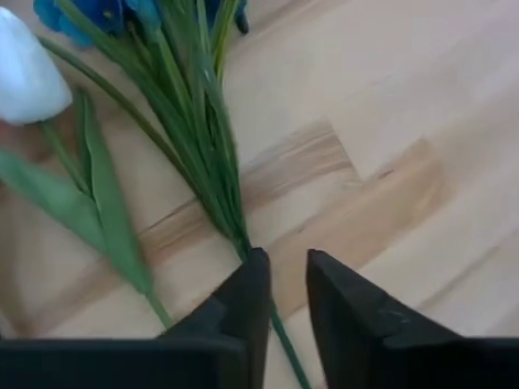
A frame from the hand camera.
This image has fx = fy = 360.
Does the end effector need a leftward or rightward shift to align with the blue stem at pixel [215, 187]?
The blue stem at pixel [215, 187]? left.
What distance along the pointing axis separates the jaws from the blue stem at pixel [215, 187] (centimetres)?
Approximately 6.1 centimetres.
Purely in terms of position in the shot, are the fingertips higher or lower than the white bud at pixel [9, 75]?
The fingertips are lower in the shot.
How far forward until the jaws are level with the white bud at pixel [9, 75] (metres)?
About 0.042 metres.
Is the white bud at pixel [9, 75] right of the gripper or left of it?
Left, as far as I can tell.
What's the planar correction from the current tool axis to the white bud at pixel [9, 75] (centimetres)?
Shift 10.2 centimetres to the left and 5.5 centimetres up.
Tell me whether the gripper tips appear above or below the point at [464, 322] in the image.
The gripper tips appear above the point at [464, 322] in the image.
